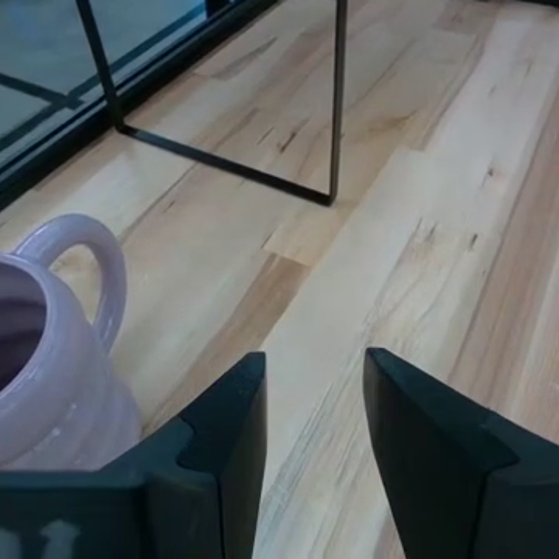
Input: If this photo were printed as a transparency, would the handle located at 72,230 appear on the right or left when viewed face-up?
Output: left
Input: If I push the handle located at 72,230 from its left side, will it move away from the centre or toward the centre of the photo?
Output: toward the centre
